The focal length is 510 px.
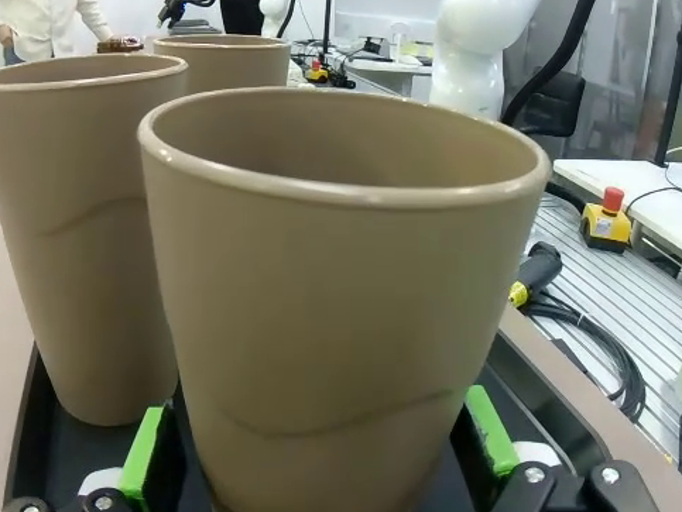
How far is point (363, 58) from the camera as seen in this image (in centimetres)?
217.8

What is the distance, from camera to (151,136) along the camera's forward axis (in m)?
0.085

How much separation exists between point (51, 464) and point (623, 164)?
1.229 meters

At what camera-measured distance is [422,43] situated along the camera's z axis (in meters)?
2.135

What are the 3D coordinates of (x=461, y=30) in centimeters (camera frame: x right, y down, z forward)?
(16.0, -29.6, 61.8)

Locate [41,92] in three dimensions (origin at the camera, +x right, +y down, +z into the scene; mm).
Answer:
(-92, -50, 133)

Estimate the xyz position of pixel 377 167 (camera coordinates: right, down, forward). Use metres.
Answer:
(0.011, -0.025, 0.145)

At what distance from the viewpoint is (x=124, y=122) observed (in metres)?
0.154

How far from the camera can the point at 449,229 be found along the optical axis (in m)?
0.074

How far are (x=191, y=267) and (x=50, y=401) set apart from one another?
193 mm

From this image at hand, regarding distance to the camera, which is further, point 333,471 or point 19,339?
point 19,339

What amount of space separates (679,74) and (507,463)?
4.351ft

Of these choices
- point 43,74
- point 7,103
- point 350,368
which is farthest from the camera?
point 43,74

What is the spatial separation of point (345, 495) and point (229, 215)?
7.0 centimetres

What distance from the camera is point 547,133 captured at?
9.305 ft

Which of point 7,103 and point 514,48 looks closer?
point 7,103

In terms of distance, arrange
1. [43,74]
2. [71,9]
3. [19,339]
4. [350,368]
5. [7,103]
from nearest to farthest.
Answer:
[350,368] → [7,103] → [43,74] → [19,339] → [71,9]

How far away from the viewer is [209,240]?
0.077 metres

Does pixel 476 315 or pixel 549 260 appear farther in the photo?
pixel 549 260

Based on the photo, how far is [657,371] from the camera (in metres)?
0.514

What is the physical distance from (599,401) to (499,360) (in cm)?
6.6

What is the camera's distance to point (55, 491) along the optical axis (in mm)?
176

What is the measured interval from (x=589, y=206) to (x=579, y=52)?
9.270 feet
